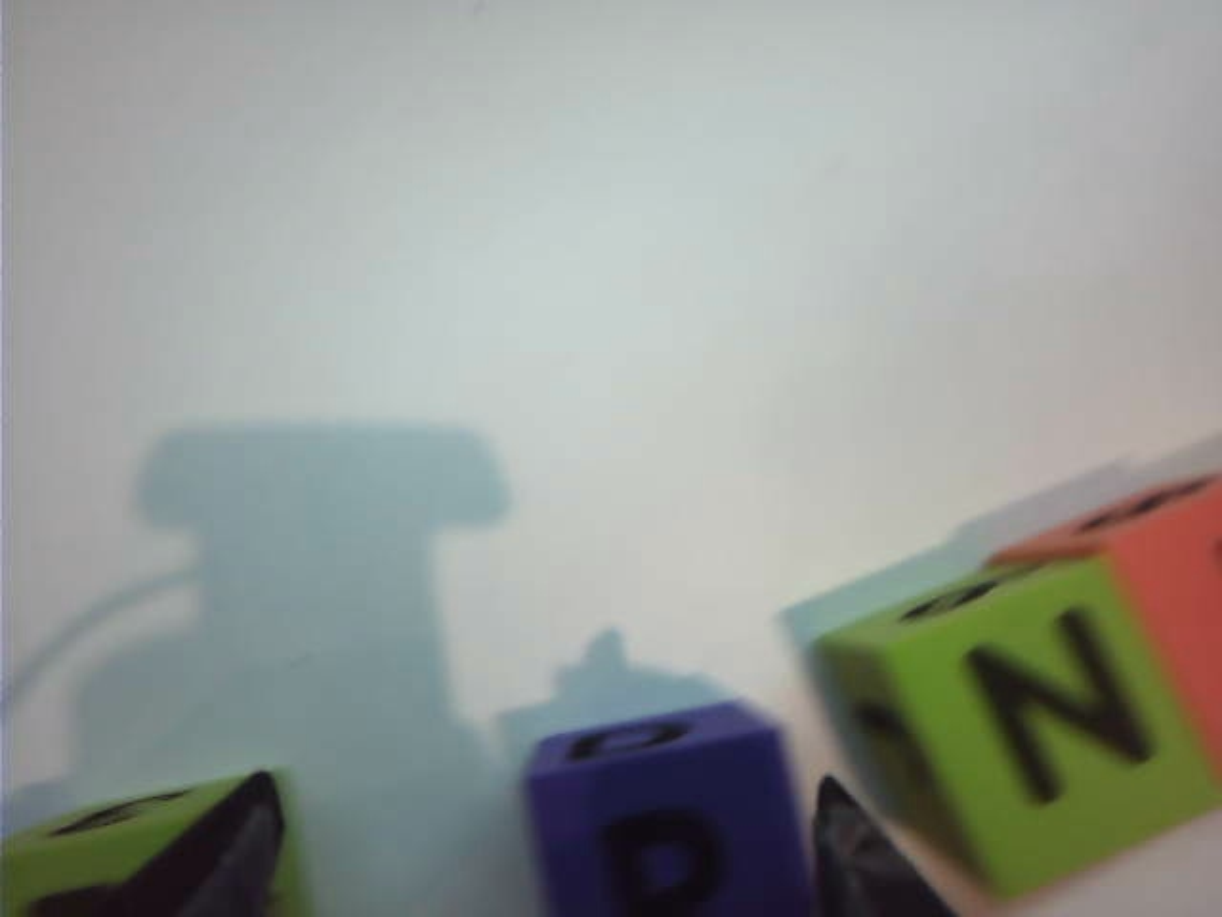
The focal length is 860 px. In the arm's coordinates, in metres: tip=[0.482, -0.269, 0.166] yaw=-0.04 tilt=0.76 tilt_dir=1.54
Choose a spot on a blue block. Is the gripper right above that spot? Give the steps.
Blue block: pixel (663, 812)
Spot straight below the gripper: (574, 757)
Offset right in the image ≈ 0.016 m
Offset up in the image ≈ -0.009 m
Image right, in the arm's axes = (cos(yaw), sin(yaw)) = (cos(-0.04), sin(-0.04)) = (0.999, -0.040)
Image up, in the arm's axes = (-sin(yaw), cos(yaw)) = (0.040, 0.999)
Move = offset right · image right + offset up · image up = 0.016 · (0.999, -0.040) + (-0.009) · (0.040, 0.999) = (0.016, -0.010) m
Target = tip + move = (0.482, -0.269) + (0.016, -0.010) = (0.498, -0.279) m
Distance to move = √(0.016² + (-0.010)²) = 0.019 m
Lined up (within 0.02 m)? 0.019 < 0.02, so yes
